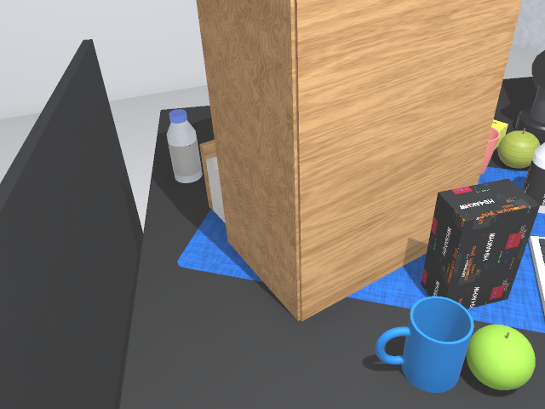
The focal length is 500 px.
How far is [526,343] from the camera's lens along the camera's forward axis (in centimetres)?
54.1

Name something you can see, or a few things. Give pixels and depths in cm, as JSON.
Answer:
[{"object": "mug", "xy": [427, 354], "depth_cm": 53.2}, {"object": "box", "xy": [478, 242], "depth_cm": 58.7}]

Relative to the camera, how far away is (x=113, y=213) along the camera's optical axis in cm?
111.7

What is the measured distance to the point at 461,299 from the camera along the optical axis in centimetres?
64.5

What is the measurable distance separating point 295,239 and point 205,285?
0.673 feet

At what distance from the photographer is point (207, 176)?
31.90 inches

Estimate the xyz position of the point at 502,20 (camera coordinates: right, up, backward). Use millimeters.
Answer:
(271, 217, -577)

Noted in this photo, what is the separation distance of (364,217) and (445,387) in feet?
0.712

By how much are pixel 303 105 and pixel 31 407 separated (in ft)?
1.624

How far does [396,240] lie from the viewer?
689 millimetres

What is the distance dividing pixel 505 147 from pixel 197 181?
57.5 cm

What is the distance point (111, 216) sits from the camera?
109.3 cm

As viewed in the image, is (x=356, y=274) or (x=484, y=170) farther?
(x=484, y=170)

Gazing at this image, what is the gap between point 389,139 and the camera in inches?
22.52

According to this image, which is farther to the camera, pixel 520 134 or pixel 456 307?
pixel 520 134

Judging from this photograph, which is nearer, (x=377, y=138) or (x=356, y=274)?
(x=377, y=138)

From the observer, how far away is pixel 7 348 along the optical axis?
571mm

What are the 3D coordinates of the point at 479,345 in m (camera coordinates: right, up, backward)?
(0.231, -0.158, -0.549)
